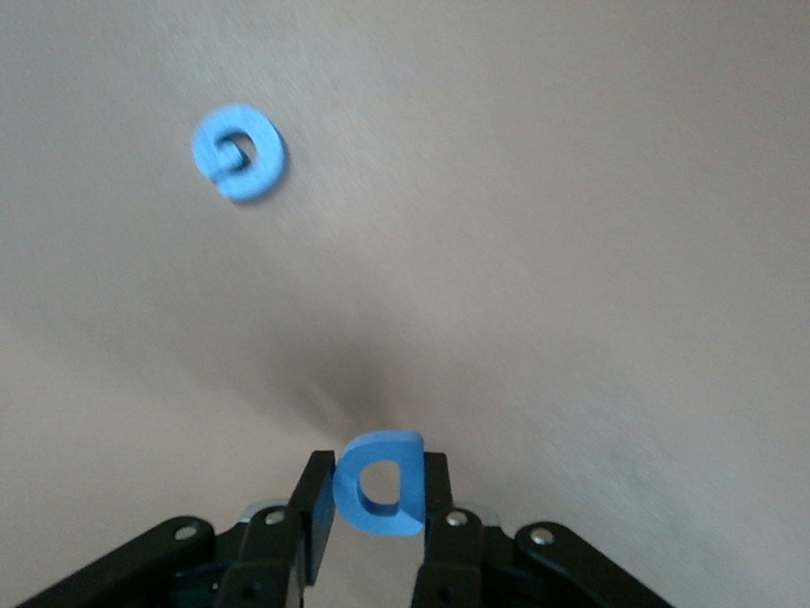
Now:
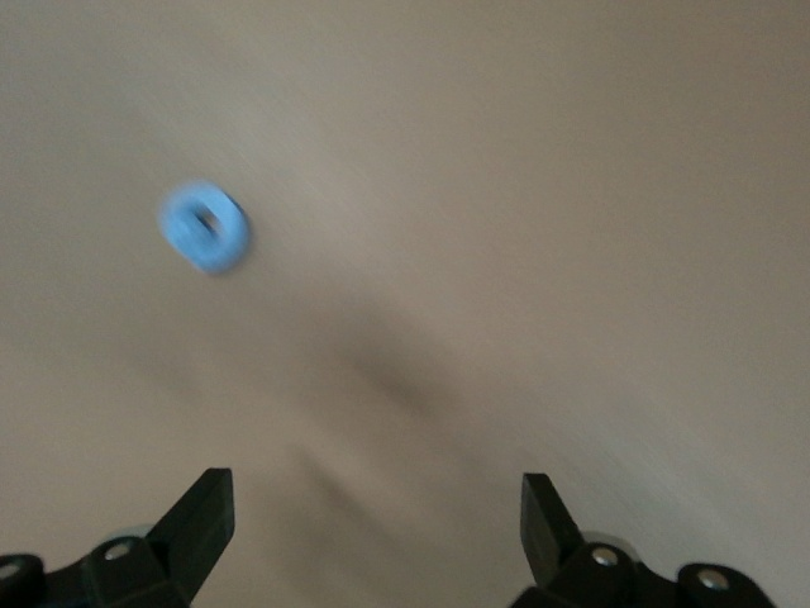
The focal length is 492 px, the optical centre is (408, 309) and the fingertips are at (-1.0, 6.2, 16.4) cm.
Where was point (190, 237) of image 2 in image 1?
[222, 161]
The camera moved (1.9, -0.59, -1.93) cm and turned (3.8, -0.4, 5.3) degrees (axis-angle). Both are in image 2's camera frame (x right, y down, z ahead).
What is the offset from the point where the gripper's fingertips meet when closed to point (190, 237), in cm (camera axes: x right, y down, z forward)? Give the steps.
Match in image 1: (222, 161)
Lens distortion: small
Without the rotation = (222, 161) rotated by (-3.8, 0.4, -5.3) degrees = (218, 213)
Parallax in x = 218 − 190 = 28 px
Pixels from centre = 218 − 408 = -190 px
Depth = (focal length × move right − pixels from centre × move ahead) / parallax = (492 × 1.9 − (-190) × (-1.93)) / 28 = (934.8 − 366.7) / 28 = 568.1 / 28 = 20.3 cm
Right of the camera = (x − centre x) × depth / focal length = (190 − 408) × 20.3 / 492 = -9.0 cm
Down from the camera = (y − centre y) × depth / focal length = (237 − 309) × 20.3 / 492 = -3.0 cm
From the fingertips = (right, down, depth) − fingertips = (-9.0, -3.0, 20.3) − (-1.0, 6.2, 16.4) = (-8.0, -9.2, 3.9) cm
Would closing now pinch that exact spot? no
